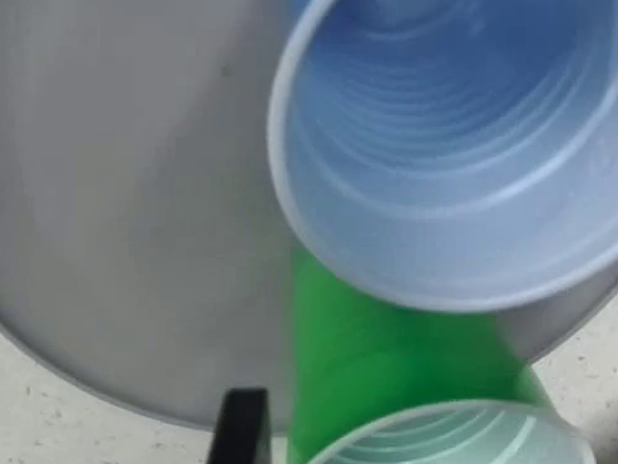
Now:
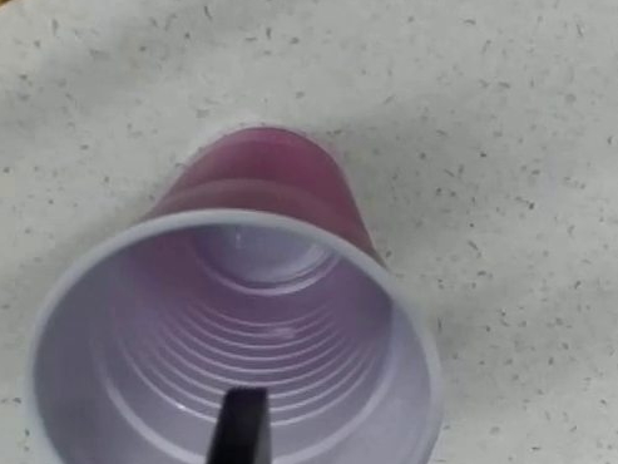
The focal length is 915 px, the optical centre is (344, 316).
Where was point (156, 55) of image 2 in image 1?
out of view
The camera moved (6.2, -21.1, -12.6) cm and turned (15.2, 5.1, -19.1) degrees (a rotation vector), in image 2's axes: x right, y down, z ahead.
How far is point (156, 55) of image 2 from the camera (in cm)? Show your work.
Match in image 1: out of view, so can't triangulate
Estimated depth: about 28.2 cm
